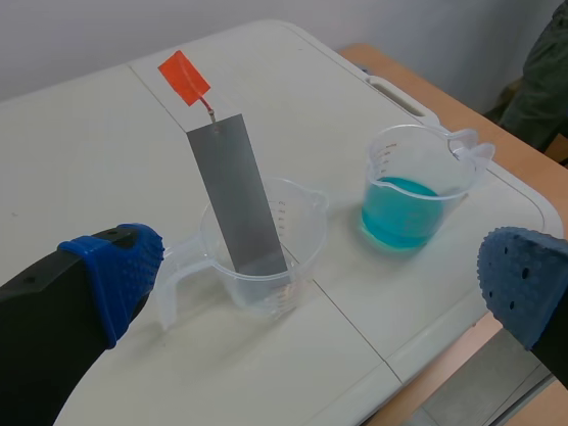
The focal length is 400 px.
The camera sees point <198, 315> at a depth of 33.9 centimeters.
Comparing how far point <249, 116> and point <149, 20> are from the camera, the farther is point <149, 20>.
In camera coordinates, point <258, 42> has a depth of 63.4 centimeters.
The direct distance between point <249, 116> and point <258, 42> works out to 18.7 centimeters.
